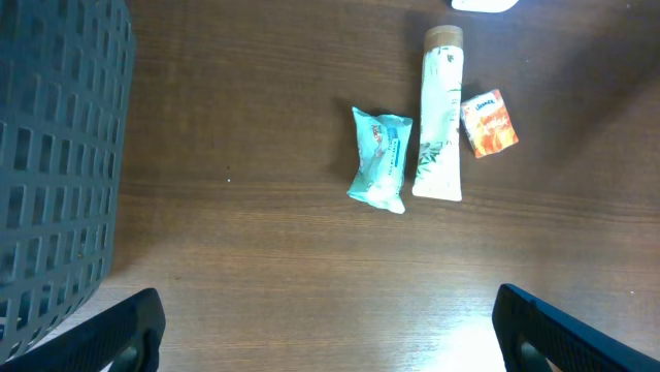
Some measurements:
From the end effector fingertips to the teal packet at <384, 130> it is 32.7cm.
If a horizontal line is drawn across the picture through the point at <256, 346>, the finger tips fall above it.
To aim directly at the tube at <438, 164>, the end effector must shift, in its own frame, down.
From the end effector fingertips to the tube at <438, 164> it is 33.6cm.
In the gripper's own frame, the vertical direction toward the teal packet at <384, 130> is down.
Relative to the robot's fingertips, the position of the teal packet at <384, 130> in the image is higher.
